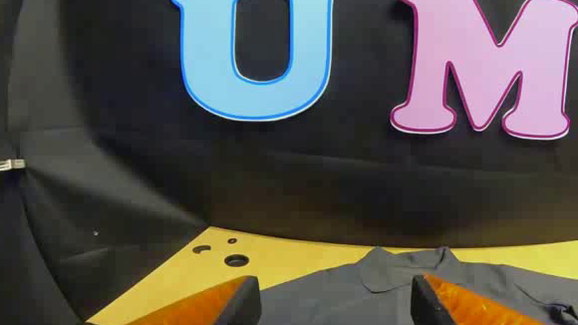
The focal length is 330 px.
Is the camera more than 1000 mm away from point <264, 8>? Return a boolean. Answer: False
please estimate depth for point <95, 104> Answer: It's 674 mm away.
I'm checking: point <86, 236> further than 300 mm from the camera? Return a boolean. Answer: True
